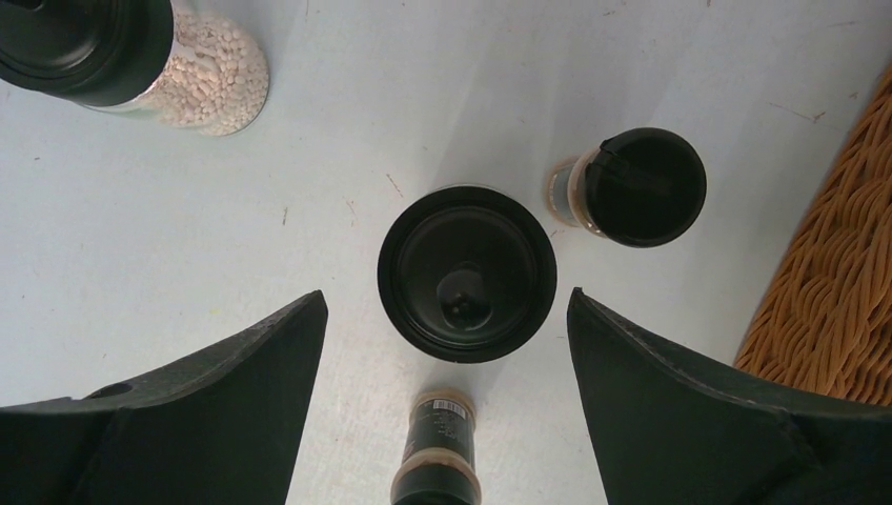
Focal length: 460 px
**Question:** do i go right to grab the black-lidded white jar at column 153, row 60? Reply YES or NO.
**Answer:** NO

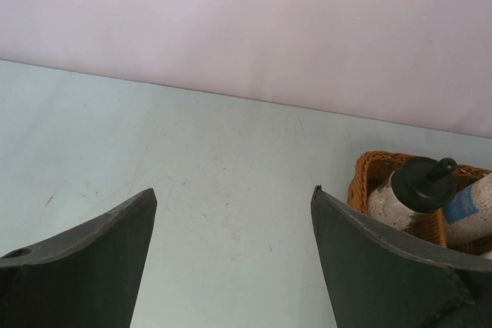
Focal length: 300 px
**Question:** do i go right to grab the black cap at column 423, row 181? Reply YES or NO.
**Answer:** YES

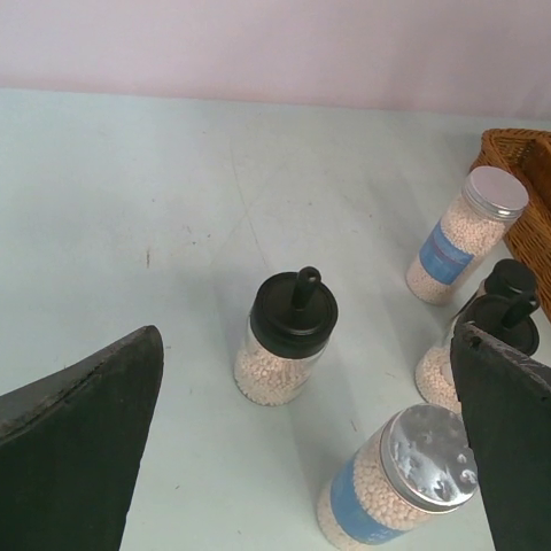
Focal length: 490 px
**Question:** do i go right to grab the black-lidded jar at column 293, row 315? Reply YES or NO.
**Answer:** NO

